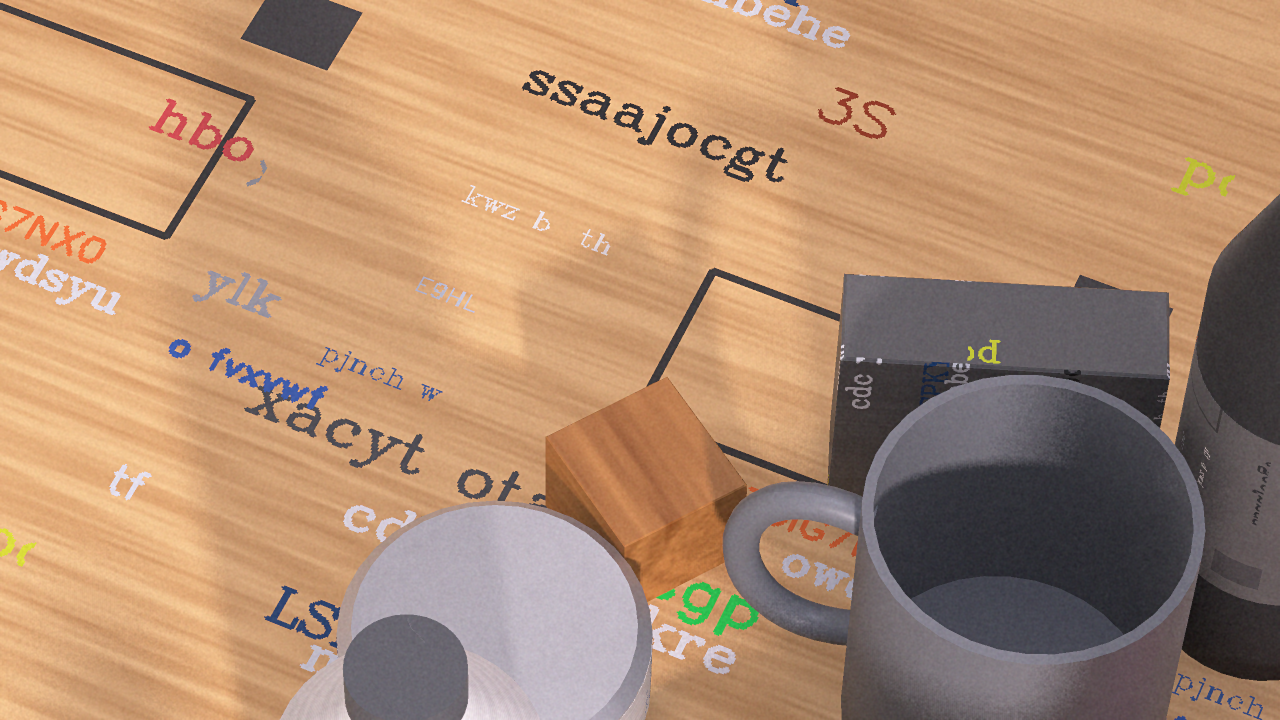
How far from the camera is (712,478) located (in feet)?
4.215

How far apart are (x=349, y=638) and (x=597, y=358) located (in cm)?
13.7

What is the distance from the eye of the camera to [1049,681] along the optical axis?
46.70 inches

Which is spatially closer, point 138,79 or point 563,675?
point 563,675

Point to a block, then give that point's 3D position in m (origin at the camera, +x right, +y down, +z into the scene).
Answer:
[646,485], at (0.002, 0.034, 1.283)

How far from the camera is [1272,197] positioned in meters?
1.387

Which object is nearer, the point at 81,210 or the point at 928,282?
the point at 928,282

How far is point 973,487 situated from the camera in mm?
1266

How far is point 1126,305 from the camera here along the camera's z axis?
1.272 metres

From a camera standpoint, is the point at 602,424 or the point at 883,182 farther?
the point at 883,182

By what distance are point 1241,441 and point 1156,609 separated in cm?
7.5

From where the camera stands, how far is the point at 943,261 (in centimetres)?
137.2

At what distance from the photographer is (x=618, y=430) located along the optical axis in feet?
4.242

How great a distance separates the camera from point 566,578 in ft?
4.155

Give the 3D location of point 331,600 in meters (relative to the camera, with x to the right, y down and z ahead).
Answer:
(-0.086, 0.067, 1.302)

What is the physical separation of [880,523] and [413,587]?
0.128 m

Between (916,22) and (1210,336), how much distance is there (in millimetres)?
253

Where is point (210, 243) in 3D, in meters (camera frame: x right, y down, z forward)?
(-0.126, -0.034, 1.370)
